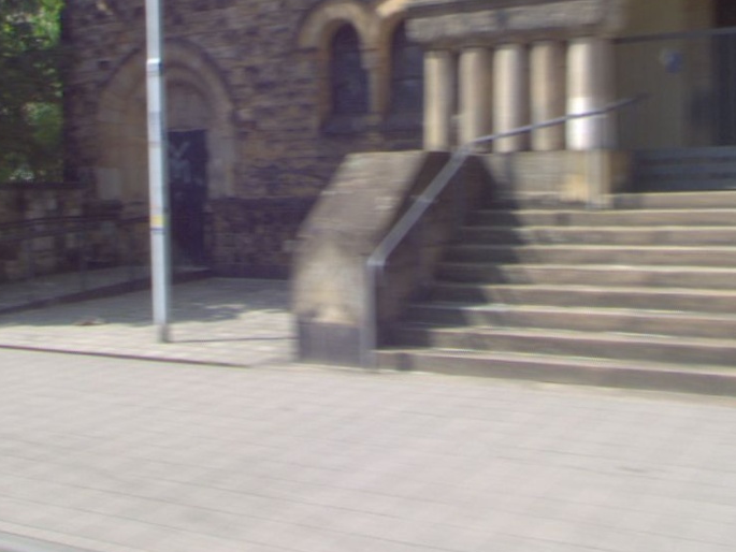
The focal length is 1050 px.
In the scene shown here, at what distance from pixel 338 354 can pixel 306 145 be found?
7.69 m

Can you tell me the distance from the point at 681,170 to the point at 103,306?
288 inches

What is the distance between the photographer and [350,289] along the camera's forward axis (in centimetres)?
919

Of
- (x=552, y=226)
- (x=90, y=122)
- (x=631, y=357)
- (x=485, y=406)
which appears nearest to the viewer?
(x=485, y=406)

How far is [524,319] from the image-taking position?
30.1ft

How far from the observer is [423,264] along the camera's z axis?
33.0ft

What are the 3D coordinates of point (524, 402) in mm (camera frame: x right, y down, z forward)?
(1097, 858, 7699)

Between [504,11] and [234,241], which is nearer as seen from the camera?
[504,11]

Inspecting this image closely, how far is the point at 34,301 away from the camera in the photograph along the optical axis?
13775 millimetres

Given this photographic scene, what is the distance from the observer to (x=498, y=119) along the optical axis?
37.8 feet

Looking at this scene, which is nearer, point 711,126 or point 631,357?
point 631,357

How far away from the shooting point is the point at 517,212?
430 inches

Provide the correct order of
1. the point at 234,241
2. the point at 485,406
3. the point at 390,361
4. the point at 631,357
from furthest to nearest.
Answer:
the point at 234,241, the point at 390,361, the point at 631,357, the point at 485,406

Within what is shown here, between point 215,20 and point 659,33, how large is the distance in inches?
286

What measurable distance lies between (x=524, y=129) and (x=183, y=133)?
8.27 m

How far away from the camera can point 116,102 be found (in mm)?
18128

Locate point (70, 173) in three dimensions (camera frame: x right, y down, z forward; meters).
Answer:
(-5.41, -1.77, 18.66)

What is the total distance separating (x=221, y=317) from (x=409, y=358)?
163 inches

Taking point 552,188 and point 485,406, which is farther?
point 552,188

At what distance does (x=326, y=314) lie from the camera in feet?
30.5

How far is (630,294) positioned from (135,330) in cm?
546

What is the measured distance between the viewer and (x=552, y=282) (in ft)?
31.8

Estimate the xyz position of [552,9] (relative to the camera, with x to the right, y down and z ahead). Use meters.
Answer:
(1.86, -2.62, 10.82)
